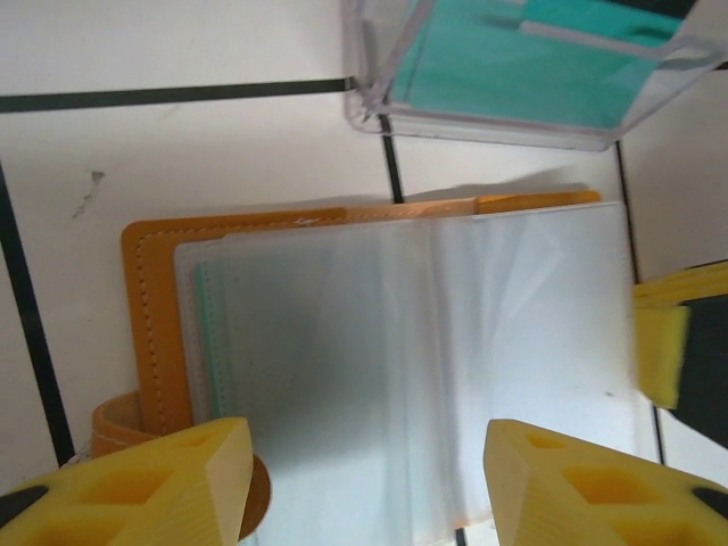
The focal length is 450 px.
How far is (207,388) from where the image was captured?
112 mm

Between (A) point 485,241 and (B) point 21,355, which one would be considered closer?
(B) point 21,355

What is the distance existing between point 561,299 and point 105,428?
0.14m

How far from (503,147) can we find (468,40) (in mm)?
50

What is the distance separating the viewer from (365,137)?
134 millimetres

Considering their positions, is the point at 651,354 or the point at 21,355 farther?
the point at 651,354

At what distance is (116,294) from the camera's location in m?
0.11

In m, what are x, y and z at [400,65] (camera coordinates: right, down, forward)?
(0.010, -0.054, 0.116)

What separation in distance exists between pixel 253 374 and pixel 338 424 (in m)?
0.03

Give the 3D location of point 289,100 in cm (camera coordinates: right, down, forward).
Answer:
(-2.0, -4.9, 12.5)

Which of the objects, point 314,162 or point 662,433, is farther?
point 662,433

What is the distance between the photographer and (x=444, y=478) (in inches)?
5.24

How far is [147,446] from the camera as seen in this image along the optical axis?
0.08m

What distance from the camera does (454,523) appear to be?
135 millimetres

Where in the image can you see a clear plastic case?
(375,108)

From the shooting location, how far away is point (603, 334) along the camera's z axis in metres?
0.16

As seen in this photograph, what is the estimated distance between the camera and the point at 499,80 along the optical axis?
0.417 feet

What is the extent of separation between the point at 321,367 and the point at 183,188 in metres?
0.06
